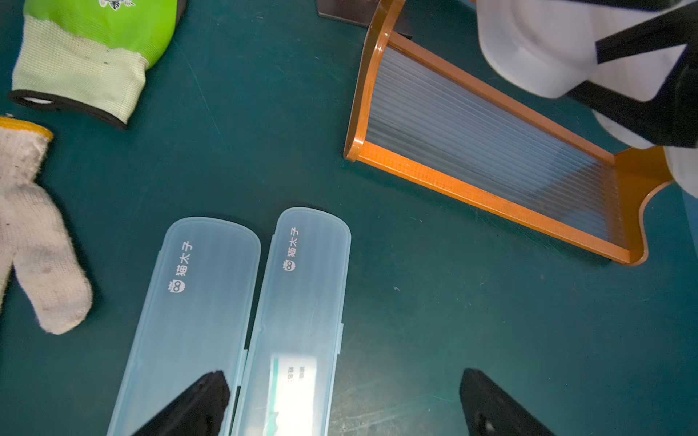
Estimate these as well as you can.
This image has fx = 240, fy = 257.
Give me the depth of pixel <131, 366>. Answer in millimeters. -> Approx. 168 mm.
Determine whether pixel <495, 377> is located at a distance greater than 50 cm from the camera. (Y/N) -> N.
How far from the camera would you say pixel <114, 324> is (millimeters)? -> Approx. 181 mm.
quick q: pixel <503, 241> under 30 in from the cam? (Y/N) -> Y.
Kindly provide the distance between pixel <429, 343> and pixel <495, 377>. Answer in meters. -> Approx. 0.094 m.
